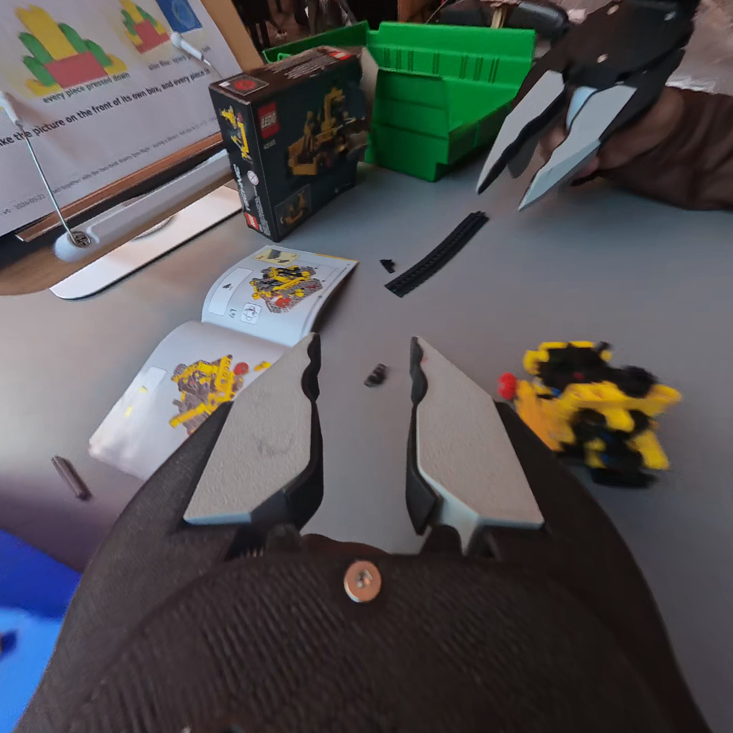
What is the depth value of pixel 34,95 in millimeters? Tell me briefly.
The camera is 210 mm from pixel 34,95.
Which sits in front relative to the camera, pixel 686,431 or pixel 608,705? Tell me briefly.
Closer: pixel 608,705
What distance separates pixel 128,93 from the camera in millimeters? Tell me briefly.
Estimated at 246 mm.
From the camera, how far is pixel 73,186 in millimeters? Tell me briefly.
Somewhere near 226 mm.
How far from the camera would you say pixel 671,427 is in millimeters? Tell me briefly.
I'd estimate 190 mm.
the depth at pixel 309,262 in millimeters? Tell me briefly.
299 mm from the camera.
